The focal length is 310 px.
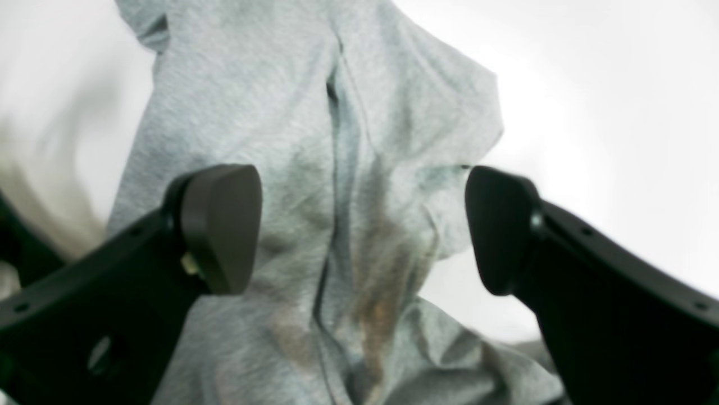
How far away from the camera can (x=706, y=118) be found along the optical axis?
0.238 meters

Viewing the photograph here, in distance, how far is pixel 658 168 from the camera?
229 millimetres

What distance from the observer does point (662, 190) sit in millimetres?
224

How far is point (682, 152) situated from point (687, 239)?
0.223 feet

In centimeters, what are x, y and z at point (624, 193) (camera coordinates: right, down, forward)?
(19.4, -0.7, 22.4)

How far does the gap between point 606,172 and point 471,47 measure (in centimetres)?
14.1

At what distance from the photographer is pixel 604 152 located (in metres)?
0.232

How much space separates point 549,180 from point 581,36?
127 millimetres

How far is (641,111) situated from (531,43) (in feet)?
0.330

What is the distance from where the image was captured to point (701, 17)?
254mm

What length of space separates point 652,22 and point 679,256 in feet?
0.628

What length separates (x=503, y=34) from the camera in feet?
0.815

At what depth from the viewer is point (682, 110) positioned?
23.9 cm

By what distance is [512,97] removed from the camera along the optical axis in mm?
241

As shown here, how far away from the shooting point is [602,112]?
239 millimetres

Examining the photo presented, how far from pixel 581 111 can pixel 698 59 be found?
0.118 metres

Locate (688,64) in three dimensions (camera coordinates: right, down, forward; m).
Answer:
(0.270, -0.114, 0.248)

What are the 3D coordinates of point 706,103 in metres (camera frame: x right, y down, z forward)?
(0.278, -0.080, 0.241)
